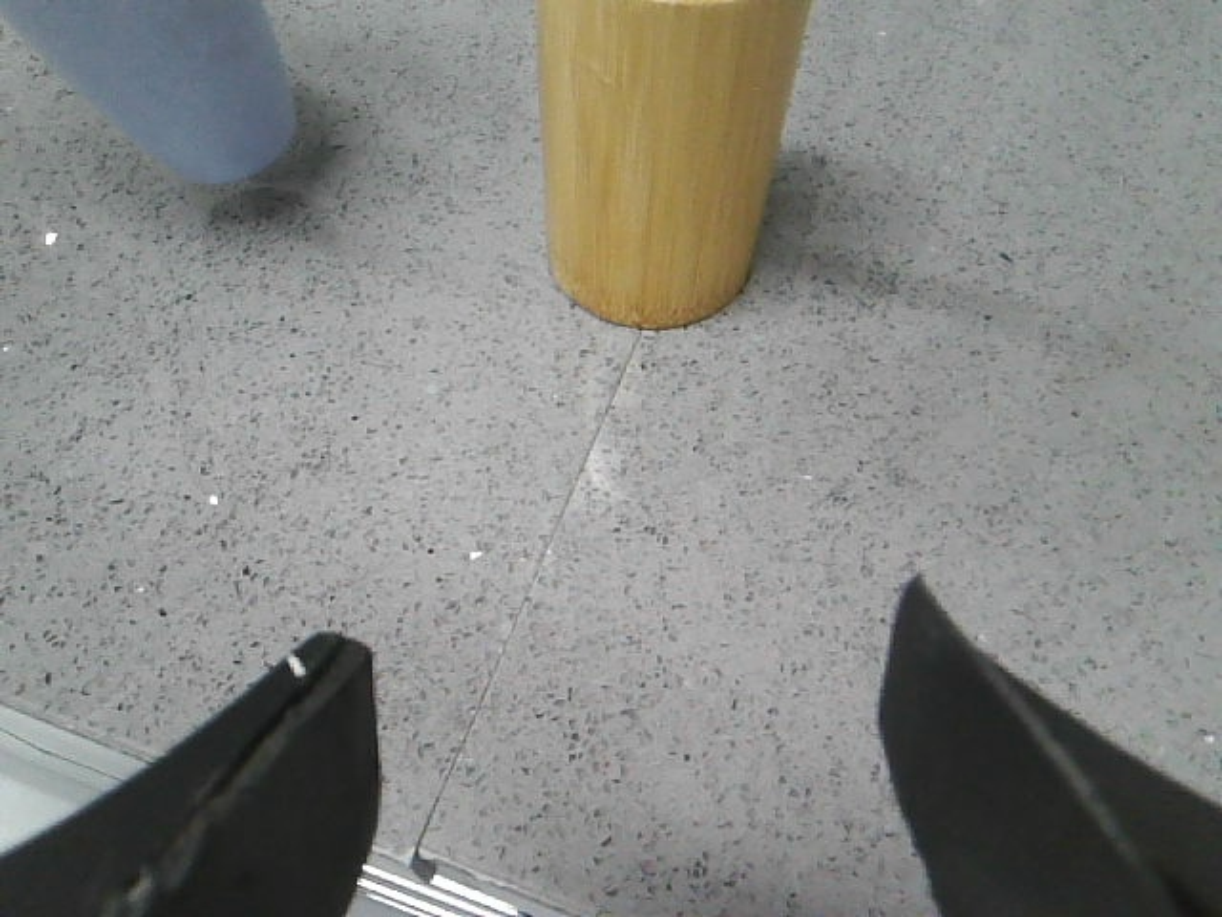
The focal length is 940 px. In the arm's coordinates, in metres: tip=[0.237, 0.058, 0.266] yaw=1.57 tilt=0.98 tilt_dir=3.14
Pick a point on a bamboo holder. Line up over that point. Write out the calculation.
Bamboo holder: at (663, 94)
Where the gripper would land: (630, 911)
Error right in the picture ≈ 0.014 m
Error up in the picture ≈ 0.190 m
Picture right, in the arm's axes = (cos(yaw), sin(yaw)) = (cos(1.57), sin(1.57)) = (0.001, 1.000)
Picture up, in the arm's axes = (-sin(yaw), cos(yaw)) = (-1.000, 0.001)
Move = error right * picture right + error up * picture up = 0.014 * (0.001, 1.000) + 0.190 * (-1.000, 0.001) = (-0.190, 0.014) m
Goal = tip + move = (0.237, 0.058) + (-0.190, 0.014) = (0.047, 0.072) m
Distance to move = sqrt((-0.190)^2 + 0.014^2) = 0.191 m
Already lined up (within 0.02 m)? 0.191 >= 0.02, so no
